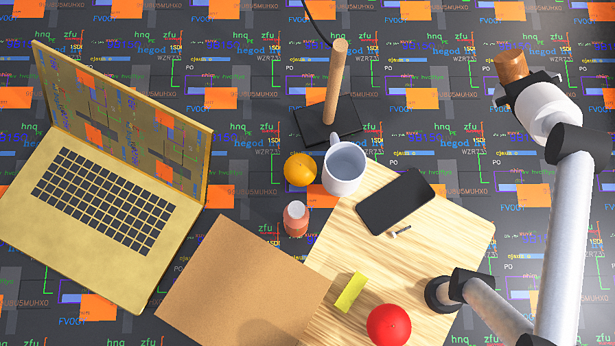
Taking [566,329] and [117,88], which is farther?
[117,88]

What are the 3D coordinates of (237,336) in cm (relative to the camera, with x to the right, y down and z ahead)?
(-12.4, 28.7, 96.5)

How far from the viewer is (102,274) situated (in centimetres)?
103.0

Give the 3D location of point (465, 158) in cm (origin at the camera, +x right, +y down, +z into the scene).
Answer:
(32.6, -3.0, 112.8)

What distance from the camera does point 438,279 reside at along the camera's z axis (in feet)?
3.350

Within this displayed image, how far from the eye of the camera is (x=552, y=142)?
682 mm

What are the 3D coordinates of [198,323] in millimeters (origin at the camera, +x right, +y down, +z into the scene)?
(-192, 266, 969)

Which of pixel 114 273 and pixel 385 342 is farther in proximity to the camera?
pixel 114 273

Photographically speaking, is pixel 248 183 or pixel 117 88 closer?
pixel 117 88

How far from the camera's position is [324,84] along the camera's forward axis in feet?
3.826

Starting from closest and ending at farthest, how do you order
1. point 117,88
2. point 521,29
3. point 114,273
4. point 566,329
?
point 566,329, point 117,88, point 114,273, point 521,29

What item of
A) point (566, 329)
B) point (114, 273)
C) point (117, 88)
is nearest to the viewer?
point (566, 329)

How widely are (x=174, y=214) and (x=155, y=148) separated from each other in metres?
0.141

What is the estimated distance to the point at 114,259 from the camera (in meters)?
1.039

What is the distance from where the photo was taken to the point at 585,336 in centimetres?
103.3

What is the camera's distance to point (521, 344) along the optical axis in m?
0.563

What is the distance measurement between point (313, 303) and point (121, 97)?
493mm

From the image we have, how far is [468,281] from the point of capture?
33.26 inches

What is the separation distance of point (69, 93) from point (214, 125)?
0.280 m

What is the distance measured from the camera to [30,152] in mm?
1107

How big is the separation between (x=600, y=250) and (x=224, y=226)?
0.737 metres

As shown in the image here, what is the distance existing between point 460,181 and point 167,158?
58.0 centimetres

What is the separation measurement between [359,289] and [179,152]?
41.2cm
